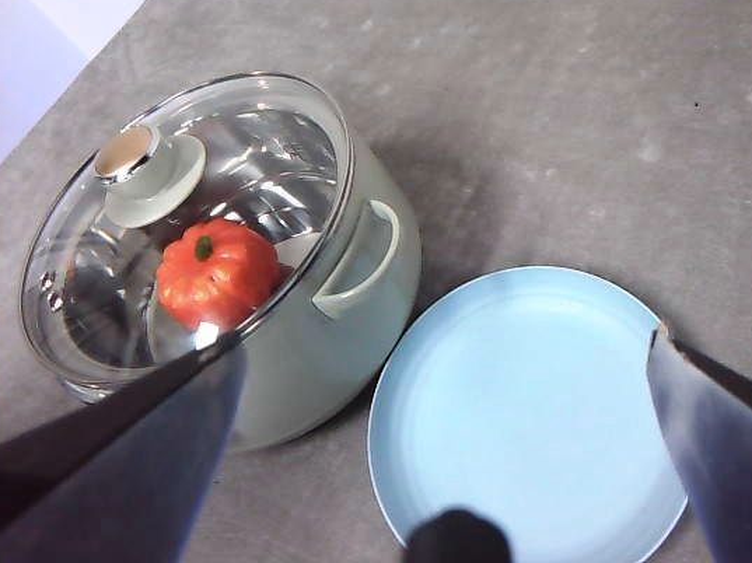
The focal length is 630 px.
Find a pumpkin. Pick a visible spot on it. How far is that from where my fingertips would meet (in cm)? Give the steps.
Where the fingertips would meet: at (447, 346), depth ~ 13.4 cm
Pumpkin: at (216, 273), depth ~ 41.2 cm
Ahead = object depth - fingertip depth = 41.2 - 13.4 = 27.8 cm
Right of the fingertips ~ -15.1 cm
Down from the fingertips ~ 0.6 cm
Distance = sqrt(ahead**2 + right**2 + down**2) = sqrt(27.8**2 + (-15.1)**2 + 0.6**2) = 31.6 cm
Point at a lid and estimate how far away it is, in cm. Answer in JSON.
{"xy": [186, 220], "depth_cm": 48.3}
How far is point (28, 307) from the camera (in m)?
0.396
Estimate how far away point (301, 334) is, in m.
0.363
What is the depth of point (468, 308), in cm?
44.4
